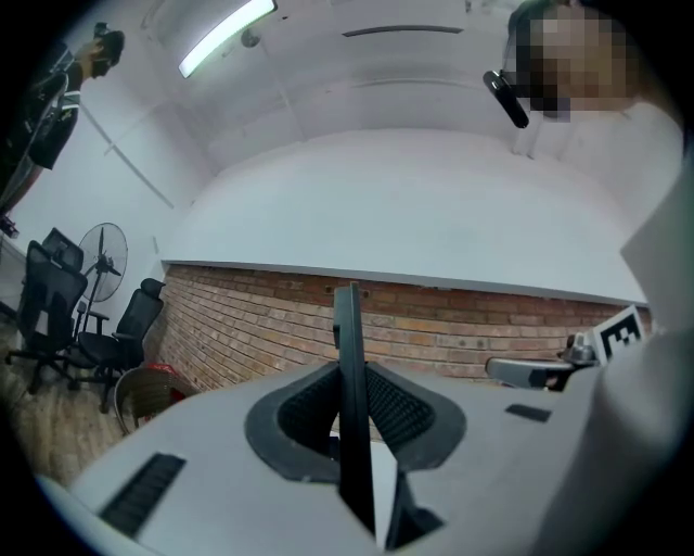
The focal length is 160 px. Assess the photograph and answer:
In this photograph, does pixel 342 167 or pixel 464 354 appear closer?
pixel 464 354

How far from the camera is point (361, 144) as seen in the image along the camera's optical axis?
117.8 cm

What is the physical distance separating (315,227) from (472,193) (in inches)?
35.28

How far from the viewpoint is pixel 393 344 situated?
646mm

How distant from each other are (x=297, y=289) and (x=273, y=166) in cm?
137.2

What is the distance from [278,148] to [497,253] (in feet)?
7.919

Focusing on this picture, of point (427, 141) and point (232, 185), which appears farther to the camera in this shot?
point (232, 185)

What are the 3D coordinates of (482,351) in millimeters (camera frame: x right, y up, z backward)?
(557, -306, -540)

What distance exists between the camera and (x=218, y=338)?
33.02 inches

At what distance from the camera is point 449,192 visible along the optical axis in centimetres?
75.4

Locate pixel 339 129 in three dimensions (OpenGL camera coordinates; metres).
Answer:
(-0.096, 1.582, -1.382)

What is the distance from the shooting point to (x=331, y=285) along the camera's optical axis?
0.831 metres

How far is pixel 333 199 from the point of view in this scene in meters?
0.910

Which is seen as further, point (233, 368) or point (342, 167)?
point (342, 167)

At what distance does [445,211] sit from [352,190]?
531 mm

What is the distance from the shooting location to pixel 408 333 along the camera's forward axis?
2.135ft

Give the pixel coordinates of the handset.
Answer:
(349, 370)

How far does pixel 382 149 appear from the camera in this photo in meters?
1.080
